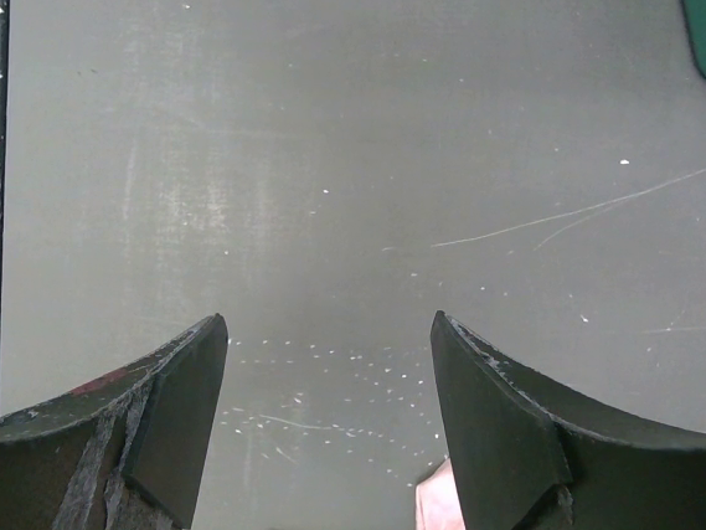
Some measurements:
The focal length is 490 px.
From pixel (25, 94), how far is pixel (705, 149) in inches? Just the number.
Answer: 17.9
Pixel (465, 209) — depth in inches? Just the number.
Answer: 12.8
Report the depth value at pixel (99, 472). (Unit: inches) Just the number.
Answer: 2.7
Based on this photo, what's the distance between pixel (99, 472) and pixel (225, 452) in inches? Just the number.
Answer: 10.0
